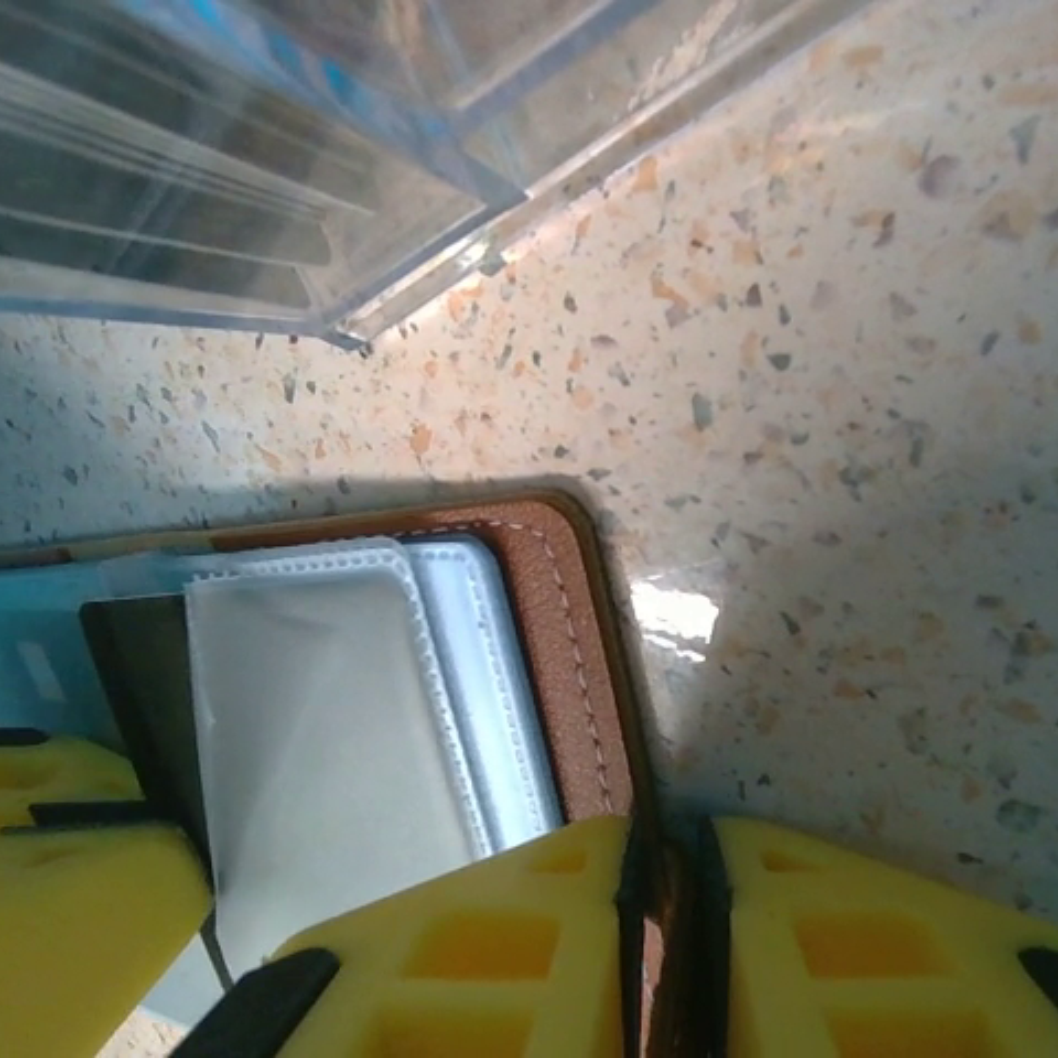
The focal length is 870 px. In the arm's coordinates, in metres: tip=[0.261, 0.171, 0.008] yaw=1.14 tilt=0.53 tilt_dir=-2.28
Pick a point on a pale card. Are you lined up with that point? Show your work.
Pale card: at (327, 752)
Where the gripper would land: (672, 858)
Error right in the image ≈ -0.046 m
Error up in the image ≈ 0.003 m
Image right, in the arm's axes = (cos(yaw), sin(yaw)) = (cos(1.14), sin(1.14)) = (0.418, 0.909)
Image up, in the arm's axes = (-sin(yaw), cos(yaw)) = (-0.909, 0.418)
Move = error right * image right + error up * image up = -0.046 * (0.418, 0.909) + 0.003 * (-0.909, 0.418) = (-0.022, -0.041) m
Target = tip + move = (0.261, 0.171) + (-0.022, -0.041) = (0.239, 0.130) m
Length of the move = sqrt((-0.022)^2 + (-0.041)^2) = 0.047 m
Lined up (within 0.02 m)? 0.047 >= 0.02, so no
